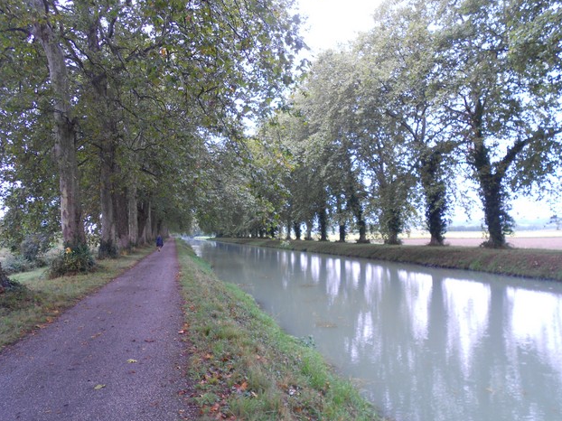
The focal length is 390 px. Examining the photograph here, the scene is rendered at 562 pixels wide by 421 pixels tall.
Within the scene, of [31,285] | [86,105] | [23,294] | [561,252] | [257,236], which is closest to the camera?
[23,294]

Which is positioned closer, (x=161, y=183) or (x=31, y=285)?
(x=31, y=285)

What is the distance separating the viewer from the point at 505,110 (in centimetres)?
1714

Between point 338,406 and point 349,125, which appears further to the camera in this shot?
point 349,125

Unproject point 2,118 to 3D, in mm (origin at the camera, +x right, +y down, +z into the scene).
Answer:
(-7592, -2497, 10629)

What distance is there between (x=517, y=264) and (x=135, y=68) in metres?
17.4

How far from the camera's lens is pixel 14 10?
864cm

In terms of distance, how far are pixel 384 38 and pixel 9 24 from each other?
20.0 meters

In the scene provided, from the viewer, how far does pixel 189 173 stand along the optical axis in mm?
12113

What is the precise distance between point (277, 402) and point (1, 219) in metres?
16.4

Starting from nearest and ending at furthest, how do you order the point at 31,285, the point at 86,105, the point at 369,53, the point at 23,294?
the point at 23,294
the point at 31,285
the point at 86,105
the point at 369,53

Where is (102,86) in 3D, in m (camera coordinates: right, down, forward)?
(-6.66, -4.63, 14.57)

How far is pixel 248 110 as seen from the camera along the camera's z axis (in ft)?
22.6

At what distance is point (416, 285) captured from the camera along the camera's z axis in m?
17.3

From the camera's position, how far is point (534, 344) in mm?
8608

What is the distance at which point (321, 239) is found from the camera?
42284 millimetres

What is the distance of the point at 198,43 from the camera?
258 inches

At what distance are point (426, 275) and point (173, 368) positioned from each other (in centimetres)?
1749

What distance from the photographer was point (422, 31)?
2106 centimetres

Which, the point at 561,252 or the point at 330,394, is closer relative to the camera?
the point at 330,394

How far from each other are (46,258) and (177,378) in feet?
88.5

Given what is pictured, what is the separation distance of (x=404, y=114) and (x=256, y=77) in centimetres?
1857

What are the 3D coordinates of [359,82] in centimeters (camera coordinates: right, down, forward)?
(501, -820, 2509)
